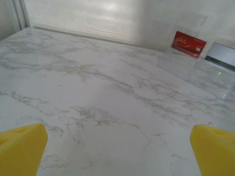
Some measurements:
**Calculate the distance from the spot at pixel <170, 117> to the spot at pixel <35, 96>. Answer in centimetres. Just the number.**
27.1

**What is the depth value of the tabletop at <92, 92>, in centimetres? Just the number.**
31.1

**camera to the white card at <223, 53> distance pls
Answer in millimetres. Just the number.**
373

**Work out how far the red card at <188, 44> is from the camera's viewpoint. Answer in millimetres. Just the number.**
407

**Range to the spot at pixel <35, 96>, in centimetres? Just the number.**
27.9

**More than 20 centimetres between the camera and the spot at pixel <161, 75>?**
yes

